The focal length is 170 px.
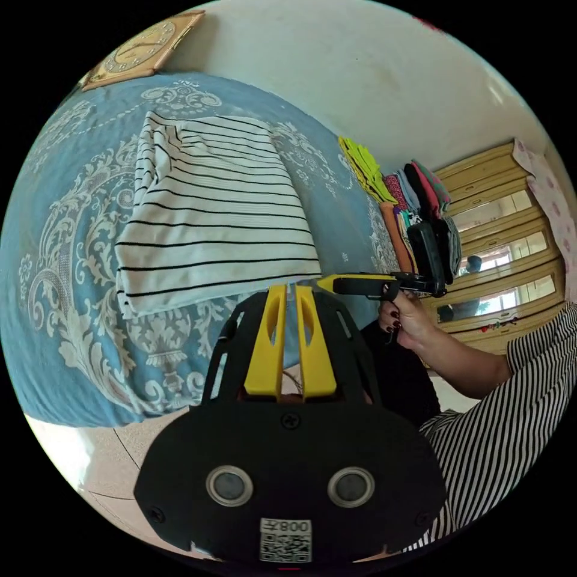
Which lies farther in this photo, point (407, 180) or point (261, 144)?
point (407, 180)

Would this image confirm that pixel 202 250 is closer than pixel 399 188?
Yes

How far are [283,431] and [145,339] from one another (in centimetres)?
29.1

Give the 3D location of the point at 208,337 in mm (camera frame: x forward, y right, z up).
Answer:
(276, -145, -80)

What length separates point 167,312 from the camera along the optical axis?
24.7 centimetres

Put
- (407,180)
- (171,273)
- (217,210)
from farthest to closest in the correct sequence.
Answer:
(407,180) → (217,210) → (171,273)

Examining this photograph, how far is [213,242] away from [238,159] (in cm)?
31.0

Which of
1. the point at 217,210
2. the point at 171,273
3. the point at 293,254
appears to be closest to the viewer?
the point at 171,273

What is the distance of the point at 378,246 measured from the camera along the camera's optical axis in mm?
875

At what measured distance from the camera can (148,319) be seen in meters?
0.223

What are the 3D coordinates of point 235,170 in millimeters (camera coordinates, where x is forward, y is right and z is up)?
(366, -144, 324)

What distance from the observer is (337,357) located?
73 mm

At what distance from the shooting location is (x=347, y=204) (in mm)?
769

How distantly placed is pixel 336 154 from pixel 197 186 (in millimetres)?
1109

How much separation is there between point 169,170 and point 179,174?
2.8 centimetres

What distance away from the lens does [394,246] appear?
106.8 centimetres

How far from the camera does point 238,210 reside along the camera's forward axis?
1.084 ft

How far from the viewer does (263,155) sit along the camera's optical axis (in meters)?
0.449

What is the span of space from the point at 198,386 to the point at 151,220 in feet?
0.968

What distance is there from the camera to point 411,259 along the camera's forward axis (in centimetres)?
99.9

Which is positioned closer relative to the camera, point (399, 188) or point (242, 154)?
point (242, 154)

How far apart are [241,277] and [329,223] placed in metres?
0.457

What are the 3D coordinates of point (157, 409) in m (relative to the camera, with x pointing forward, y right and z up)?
(0.191, -0.226, -0.200)
